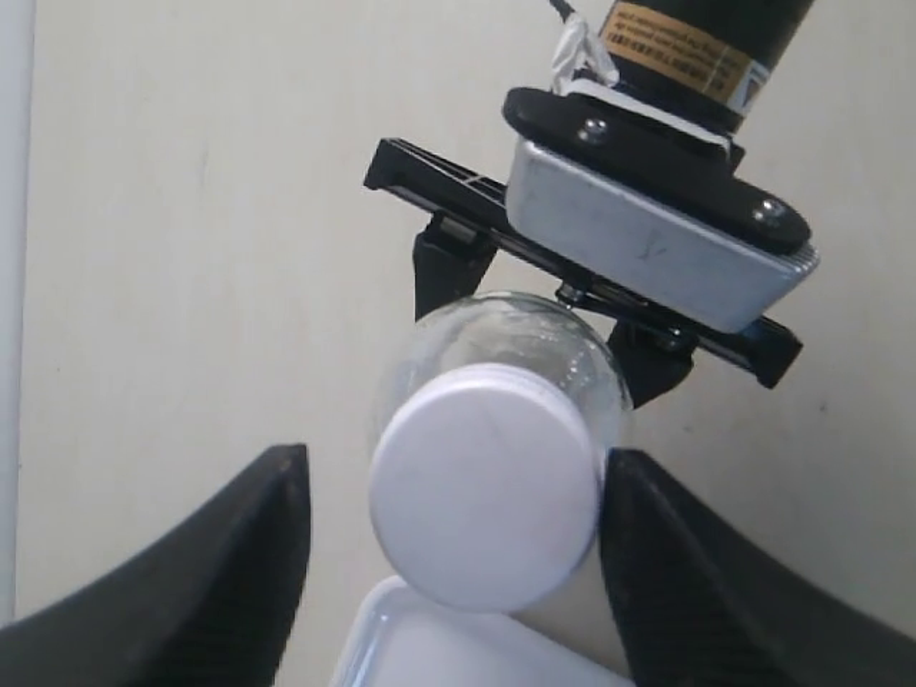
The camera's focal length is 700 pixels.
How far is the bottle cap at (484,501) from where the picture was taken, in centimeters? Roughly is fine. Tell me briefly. About 12 centimetres.
